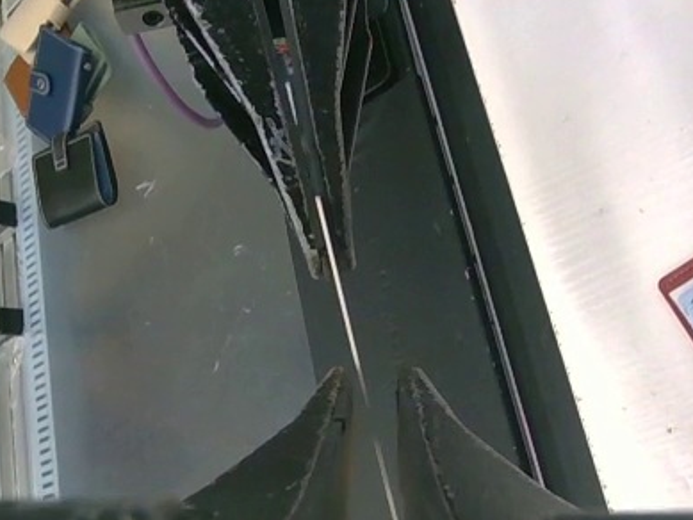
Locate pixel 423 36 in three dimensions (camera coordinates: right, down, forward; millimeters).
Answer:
(50, -144, 456)

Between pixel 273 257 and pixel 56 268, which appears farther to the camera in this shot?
pixel 56 268

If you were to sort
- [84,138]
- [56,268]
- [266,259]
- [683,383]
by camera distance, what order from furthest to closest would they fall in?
[56,268], [84,138], [266,259], [683,383]

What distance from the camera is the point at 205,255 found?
556mm

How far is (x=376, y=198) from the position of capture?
0.45 m

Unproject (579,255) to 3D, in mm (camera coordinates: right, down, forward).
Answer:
(124, -2, 363)

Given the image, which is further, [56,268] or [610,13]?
[56,268]

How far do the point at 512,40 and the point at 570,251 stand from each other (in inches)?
5.29

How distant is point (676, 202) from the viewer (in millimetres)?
336

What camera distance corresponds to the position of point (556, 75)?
38.9cm

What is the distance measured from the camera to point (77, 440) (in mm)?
634

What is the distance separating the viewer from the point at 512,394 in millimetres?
376

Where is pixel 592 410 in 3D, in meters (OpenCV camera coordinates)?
(0.126, 0.077, 0.345)

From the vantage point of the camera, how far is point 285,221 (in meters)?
0.50

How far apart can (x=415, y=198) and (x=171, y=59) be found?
0.30m

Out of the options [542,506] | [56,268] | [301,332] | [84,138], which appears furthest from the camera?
[56,268]

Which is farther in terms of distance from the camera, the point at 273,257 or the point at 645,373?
the point at 273,257

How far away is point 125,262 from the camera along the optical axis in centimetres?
62.5

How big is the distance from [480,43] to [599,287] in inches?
6.67

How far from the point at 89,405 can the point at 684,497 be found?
50.5cm

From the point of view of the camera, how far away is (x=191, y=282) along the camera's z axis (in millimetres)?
563

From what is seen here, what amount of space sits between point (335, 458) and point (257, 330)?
16.32 inches

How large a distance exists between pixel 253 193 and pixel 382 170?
12.0 centimetres
